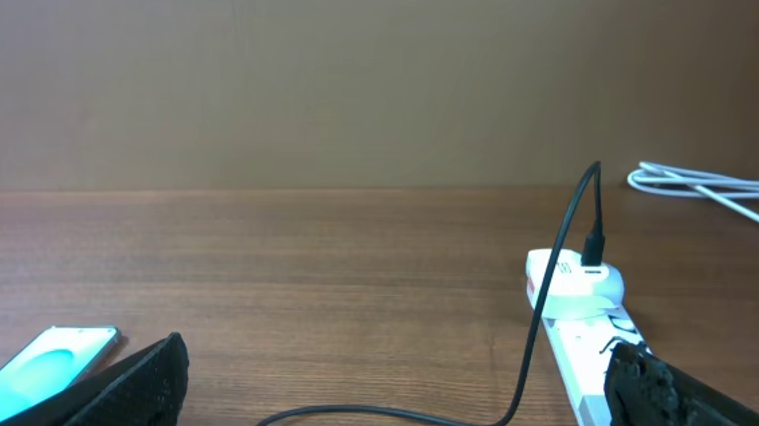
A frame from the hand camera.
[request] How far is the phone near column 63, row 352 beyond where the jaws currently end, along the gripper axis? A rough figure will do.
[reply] In the gripper's forward direction, the gap from the tips to the phone near column 63, row 352 measures 0.19 m.
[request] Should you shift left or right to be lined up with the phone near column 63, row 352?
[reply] To line up with the phone near column 63, row 352, the gripper must shift left.
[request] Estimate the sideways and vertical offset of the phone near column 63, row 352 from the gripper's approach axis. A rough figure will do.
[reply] In the end effector's frame, pointing the fingers straight at the phone near column 63, row 352 calls for a shift of 0.27 m to the left and 0.18 m down.
